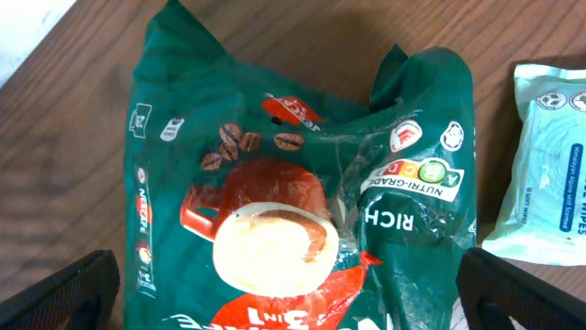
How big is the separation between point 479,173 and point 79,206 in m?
0.309

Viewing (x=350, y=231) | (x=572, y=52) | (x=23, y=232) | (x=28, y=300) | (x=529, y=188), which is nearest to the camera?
(x=28, y=300)

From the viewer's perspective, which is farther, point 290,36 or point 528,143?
point 290,36

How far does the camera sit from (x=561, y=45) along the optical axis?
20.4 cm

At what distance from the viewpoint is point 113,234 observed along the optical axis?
24.5 centimetres

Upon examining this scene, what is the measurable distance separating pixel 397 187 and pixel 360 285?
5.2 cm

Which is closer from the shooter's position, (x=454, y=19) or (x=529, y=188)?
(x=529, y=188)

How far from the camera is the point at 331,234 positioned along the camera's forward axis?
13.4 centimetres

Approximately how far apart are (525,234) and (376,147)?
133mm

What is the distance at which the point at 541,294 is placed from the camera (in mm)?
64

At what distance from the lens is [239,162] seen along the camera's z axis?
12.5 cm

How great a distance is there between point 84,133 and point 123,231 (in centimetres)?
8.7

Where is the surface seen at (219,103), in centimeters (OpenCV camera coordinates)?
(-3.4, -2.9, 14.1)

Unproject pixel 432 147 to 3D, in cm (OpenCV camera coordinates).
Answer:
(5.8, -0.7, 12.6)

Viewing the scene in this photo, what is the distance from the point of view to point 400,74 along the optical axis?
160 millimetres

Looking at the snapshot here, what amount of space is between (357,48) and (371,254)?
147 mm

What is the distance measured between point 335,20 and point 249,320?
20.3 cm

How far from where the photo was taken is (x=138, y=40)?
0.791ft

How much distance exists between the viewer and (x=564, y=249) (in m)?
0.173

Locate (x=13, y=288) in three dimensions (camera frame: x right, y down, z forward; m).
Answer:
(-0.238, 0.105, 0.257)

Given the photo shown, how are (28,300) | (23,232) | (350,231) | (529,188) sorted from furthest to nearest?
(23,232), (529,188), (350,231), (28,300)

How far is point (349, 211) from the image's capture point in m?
0.131

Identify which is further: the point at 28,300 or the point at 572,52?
the point at 572,52
